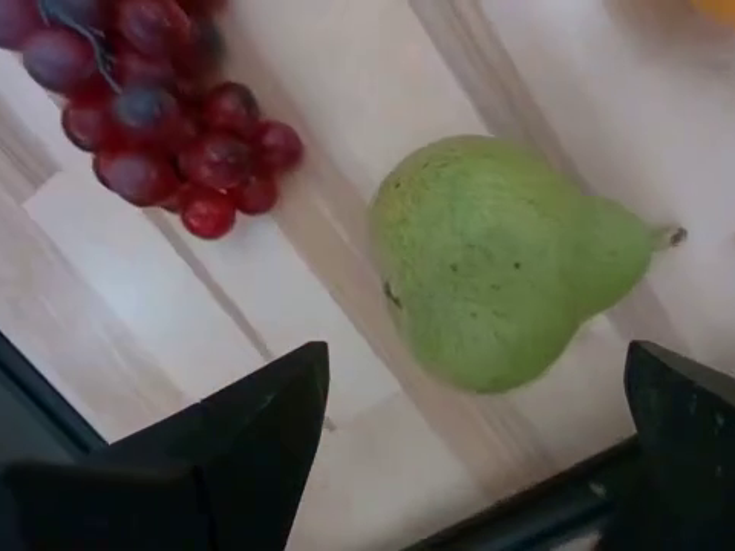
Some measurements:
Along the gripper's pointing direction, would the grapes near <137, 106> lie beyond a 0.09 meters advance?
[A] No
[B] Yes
[A]
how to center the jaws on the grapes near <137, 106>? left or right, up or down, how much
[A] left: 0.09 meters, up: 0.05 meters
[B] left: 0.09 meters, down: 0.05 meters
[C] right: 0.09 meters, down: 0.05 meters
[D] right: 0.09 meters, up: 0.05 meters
[A]
